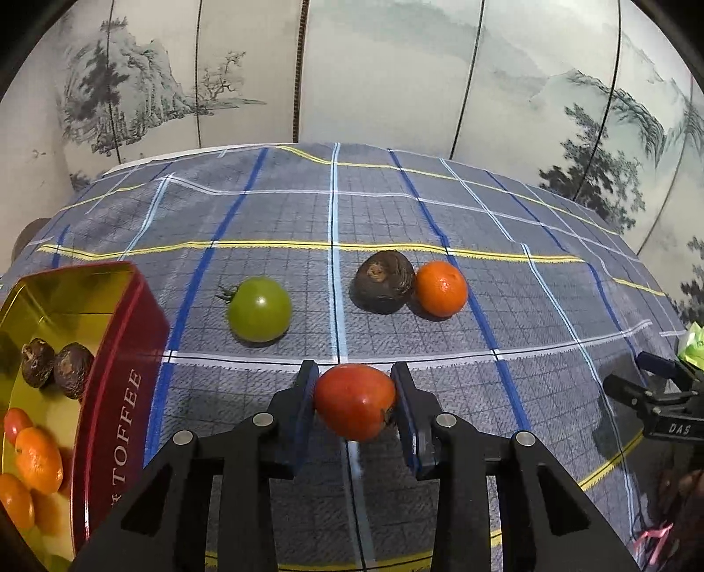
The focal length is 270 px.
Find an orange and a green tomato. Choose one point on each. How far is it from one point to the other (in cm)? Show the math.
Orange: pixel (441, 284), depth ≈ 16.0 cm
Green tomato: pixel (260, 306), depth ≈ 13.2 cm
Offset across the image ≈ 10.2 cm
Depth offset = 16.0 − 13.2 = 2.8 cm
Distance = √(offset across the image² + depth offset²) = √(10.2² + 2.8²) = 10.6 cm
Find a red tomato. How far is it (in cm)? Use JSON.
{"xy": [355, 398], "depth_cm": 9.3}
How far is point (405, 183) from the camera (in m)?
0.338
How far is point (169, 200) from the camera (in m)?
0.238
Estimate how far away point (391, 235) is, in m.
0.241
